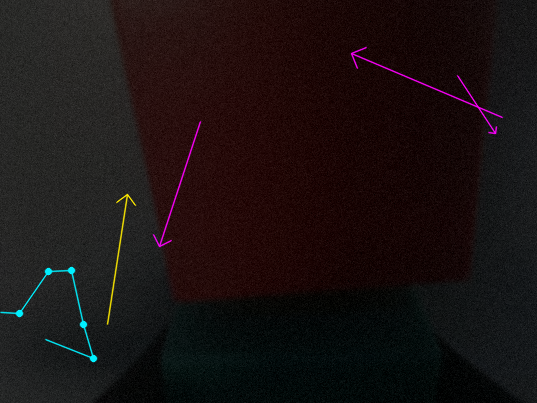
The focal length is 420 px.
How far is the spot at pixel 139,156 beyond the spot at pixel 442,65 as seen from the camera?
around 3.4 cm
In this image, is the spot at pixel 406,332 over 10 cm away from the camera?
no
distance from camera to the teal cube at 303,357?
around 6.9 cm
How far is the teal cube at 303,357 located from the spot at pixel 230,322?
around 1.4 cm
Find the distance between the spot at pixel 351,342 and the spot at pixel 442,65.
around 4.6 cm
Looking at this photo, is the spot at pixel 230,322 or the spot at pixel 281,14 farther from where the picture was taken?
the spot at pixel 230,322
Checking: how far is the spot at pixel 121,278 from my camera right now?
around 9.7 cm
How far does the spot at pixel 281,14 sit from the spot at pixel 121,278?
around 7.2 cm
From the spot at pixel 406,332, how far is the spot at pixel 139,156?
around 6.1 cm
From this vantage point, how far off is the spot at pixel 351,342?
around 7.1 cm
